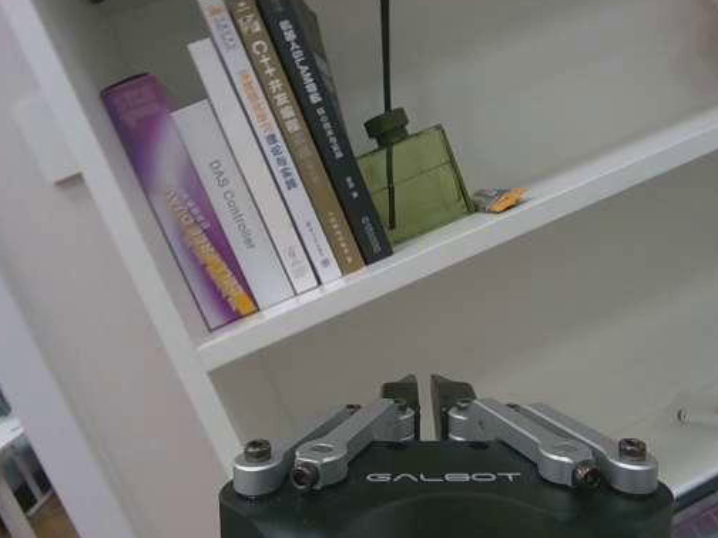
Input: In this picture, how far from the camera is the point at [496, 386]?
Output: About 67.2 cm.
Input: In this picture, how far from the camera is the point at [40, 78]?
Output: About 37.4 cm.
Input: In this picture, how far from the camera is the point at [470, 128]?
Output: About 64.1 cm.
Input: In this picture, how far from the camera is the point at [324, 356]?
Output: About 64.8 cm.
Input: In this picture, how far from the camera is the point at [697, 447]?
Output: About 59.9 cm.
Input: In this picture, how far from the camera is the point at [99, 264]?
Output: About 62.6 cm.
